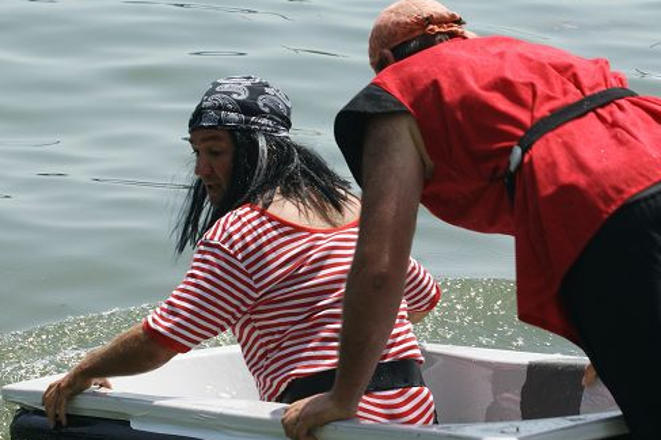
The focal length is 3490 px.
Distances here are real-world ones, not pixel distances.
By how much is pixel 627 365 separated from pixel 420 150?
2.42 feet

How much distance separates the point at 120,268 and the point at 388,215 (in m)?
6.70

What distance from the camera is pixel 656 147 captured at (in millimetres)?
8026

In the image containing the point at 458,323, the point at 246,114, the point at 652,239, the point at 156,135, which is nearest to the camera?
the point at 652,239

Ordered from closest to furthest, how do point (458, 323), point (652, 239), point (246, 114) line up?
point (652, 239) < point (246, 114) < point (458, 323)

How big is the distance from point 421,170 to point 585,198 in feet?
1.74

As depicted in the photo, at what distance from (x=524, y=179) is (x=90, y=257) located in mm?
7033

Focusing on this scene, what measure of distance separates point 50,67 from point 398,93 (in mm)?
11454

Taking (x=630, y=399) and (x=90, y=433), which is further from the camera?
(x=90, y=433)

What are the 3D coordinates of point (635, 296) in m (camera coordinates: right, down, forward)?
(0.69, 0.17, 7.89)

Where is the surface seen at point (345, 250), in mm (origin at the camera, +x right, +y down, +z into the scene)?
(41, 85, 9681)

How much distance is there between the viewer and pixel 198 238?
10751mm

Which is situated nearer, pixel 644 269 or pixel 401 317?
pixel 644 269

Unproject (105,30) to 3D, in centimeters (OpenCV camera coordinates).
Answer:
(-135, -113, 2088)

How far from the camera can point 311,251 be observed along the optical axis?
962 centimetres

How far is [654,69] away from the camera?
65.8 feet

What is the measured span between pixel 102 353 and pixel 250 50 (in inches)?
416

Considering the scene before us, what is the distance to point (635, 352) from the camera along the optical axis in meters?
7.94

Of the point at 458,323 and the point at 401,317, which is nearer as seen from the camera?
the point at 401,317

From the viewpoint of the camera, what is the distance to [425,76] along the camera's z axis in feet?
27.0

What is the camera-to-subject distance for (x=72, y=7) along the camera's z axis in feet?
71.4

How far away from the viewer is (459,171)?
8.28 m

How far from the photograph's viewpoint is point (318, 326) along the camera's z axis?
9.68 meters
